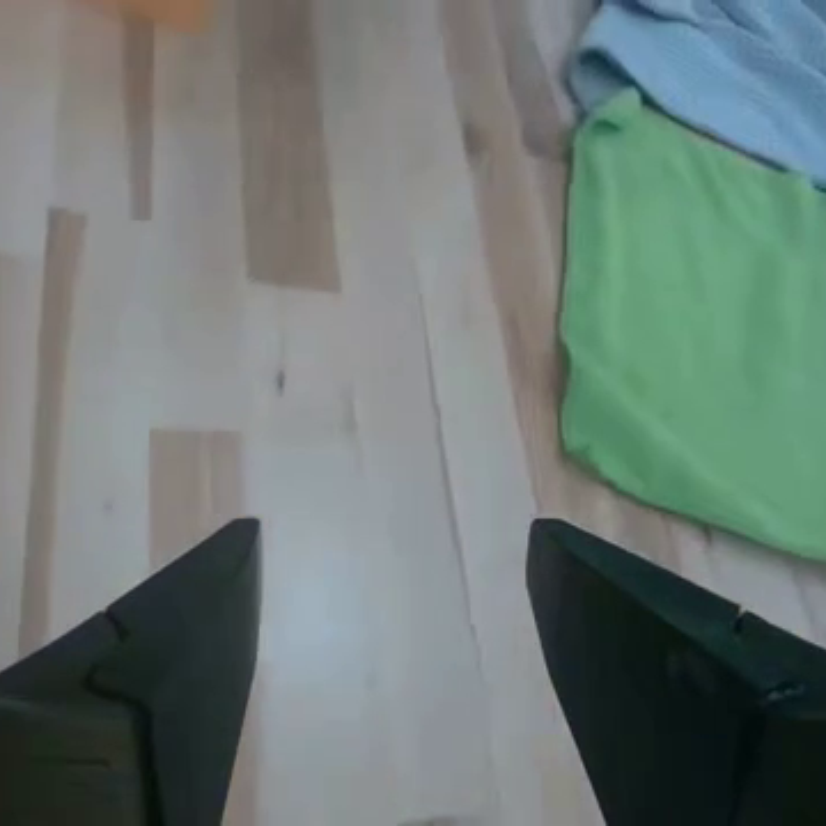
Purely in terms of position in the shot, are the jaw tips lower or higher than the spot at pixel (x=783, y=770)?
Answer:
higher
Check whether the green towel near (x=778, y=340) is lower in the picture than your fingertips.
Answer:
no
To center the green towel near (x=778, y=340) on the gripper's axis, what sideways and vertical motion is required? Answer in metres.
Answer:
right 0.265 metres, down 0.059 metres
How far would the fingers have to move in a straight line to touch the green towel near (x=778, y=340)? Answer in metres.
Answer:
0.441 metres
